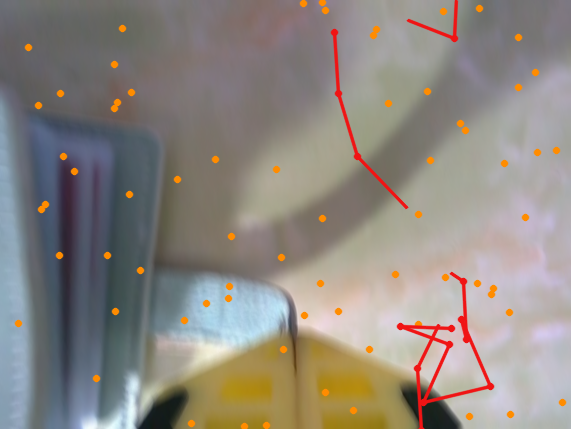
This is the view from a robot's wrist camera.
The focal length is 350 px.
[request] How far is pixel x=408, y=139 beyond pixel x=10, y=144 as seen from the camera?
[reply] 1.7 inches
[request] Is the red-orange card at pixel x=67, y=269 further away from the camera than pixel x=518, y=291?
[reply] No
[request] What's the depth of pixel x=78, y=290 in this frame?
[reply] 3.6 inches
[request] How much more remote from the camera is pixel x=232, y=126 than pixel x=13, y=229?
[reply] 1.3 inches
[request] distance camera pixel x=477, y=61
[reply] 4.4 inches
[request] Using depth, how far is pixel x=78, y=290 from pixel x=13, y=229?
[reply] 1.0 inches
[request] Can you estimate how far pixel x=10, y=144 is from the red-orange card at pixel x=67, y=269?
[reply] 1.3 inches
